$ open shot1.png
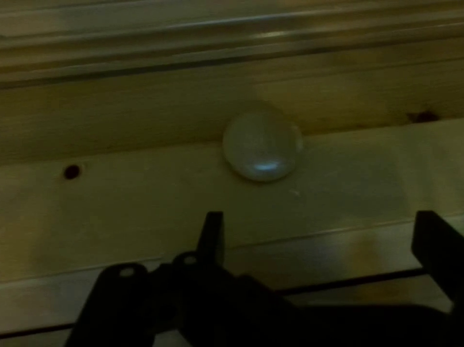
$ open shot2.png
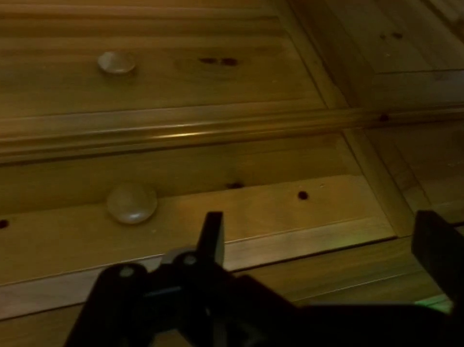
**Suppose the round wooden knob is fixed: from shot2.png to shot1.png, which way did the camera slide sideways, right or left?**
Left

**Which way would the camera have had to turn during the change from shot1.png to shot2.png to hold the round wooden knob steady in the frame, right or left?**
Left

